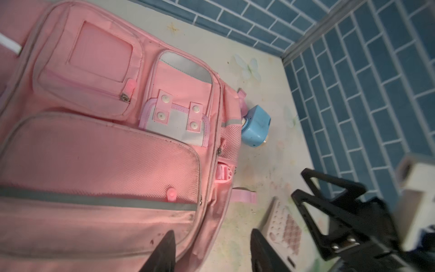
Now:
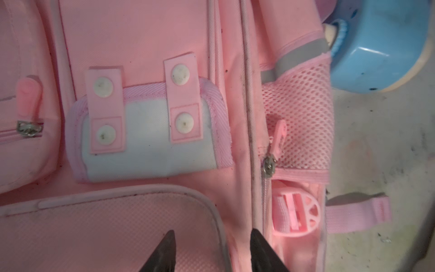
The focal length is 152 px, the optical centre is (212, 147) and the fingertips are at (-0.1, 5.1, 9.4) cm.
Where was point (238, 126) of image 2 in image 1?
[212, 134]
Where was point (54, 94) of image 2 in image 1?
[141, 90]
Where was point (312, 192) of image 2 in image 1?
[230, 168]
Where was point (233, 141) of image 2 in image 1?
[209, 139]
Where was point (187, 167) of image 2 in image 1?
[191, 139]
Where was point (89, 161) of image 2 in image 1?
[149, 122]
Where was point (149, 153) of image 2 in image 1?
[178, 128]
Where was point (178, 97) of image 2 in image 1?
[193, 116]
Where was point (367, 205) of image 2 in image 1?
[248, 194]
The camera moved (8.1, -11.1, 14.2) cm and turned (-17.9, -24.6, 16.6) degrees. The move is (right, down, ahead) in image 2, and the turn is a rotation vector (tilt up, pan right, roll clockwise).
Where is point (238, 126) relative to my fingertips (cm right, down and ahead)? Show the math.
In image 1: (212, 134)
Lens distortion: small
With the camera's turn undone = (212, 134) rotated by (17.9, 24.6, -16.6) degrees = (272, 69)
Shift in y = 69 - 126 = -57 px
Pixels from centre = 69 - 147 = -78 px
Depth = (focal length · move down - pixels from centre · move ahead) / shift = (152 · (-11.1) - (-78) · 14.2) / (-57) = (-1687.2 - (-1107.6)) / (-57) = -579.6 / (-57) = 10.2 cm
Right of the camera = (x - centre x) · depth / focal length = (238 - 212) · 10.2 / 152 = 1.7 cm
Down from the camera = (y - centre y) · depth / focal length = (126 - 147) · 10.2 / 152 = -1.4 cm
From the fingertips = (right, down, depth) - fingertips = (1.7, -1.4, 10.2) - (-0.1, 5.1, 9.4) = (1.8, -6.5, 0.8) cm
Would the fingertips close on that exact spot? no
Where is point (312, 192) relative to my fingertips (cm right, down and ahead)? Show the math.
In image 1: (230, 168)
Lens distortion: small
With the camera's turn undone = (230, 168) rotated by (17.9, 24.6, -16.6) degrees = (304, 101)
Shift in y = 101 - 192 = -91 px
Pixels from centre = 101 - 147 = -46 px
Depth = (focal length · move down - pixels from centre · move ahead) / shift = (152 · (-11.1) - (-46) · 14.2) / (-91) = (-1687.2 - (-653.2)) / (-91) = -1034 / (-91) = 11.4 cm
Right of the camera ≈ 7.6 cm
Down from the camera ≈ 3.1 cm
From the fingertips = (right, down, depth) - fingertips = (7.6, 3.1, 11.4) - (-0.1, 5.1, 9.4) = (7.7, -2.0, 2.0) cm
Would the fingertips close on that exact spot? no
